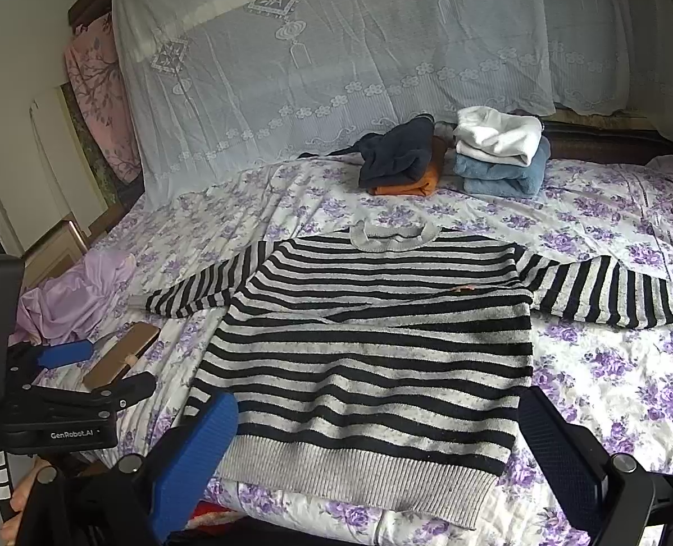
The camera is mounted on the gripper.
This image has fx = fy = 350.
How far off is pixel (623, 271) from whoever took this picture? 38.0 centimetres.
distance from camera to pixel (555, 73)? 64.2 centimetres.
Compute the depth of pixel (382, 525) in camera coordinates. 25.5 centimetres.
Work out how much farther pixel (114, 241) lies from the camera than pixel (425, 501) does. 77.5 centimetres.
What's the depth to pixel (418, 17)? 72.9 centimetres.
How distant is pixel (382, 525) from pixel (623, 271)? 46.7 centimetres.
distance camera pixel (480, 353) 36.1 centimetres.
